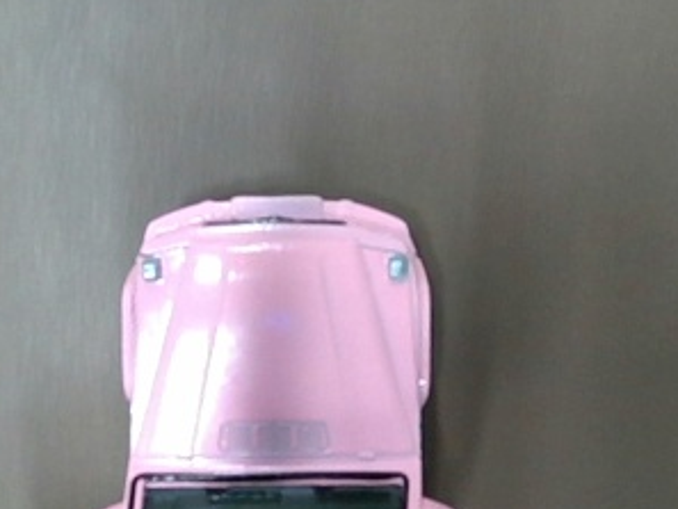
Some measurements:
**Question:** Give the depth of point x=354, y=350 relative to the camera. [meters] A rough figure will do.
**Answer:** about 0.13 m

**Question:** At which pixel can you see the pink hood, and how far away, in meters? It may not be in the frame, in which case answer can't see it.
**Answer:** x=272, y=364, 0.13 m

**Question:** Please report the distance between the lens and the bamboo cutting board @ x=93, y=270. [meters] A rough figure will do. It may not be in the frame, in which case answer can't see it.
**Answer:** can't see it

